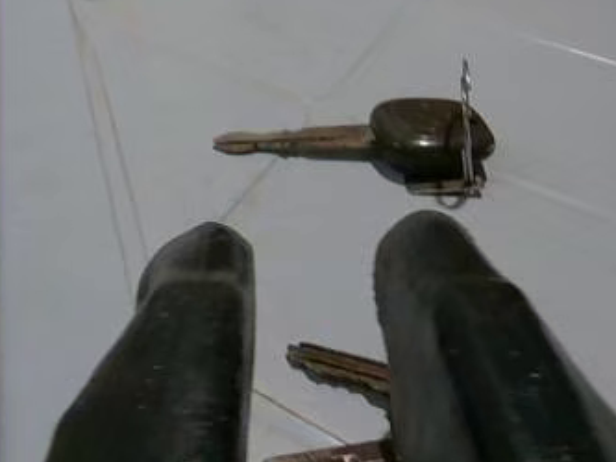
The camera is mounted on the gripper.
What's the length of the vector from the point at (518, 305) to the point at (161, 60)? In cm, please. 19.5 centimetres.
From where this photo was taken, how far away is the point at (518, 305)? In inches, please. 2.9 inches.
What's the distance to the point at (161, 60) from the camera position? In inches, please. 9.7 inches.
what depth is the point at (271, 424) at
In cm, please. 13.7 centimetres.
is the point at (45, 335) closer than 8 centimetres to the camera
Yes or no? No.
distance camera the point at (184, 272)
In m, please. 0.081 metres.
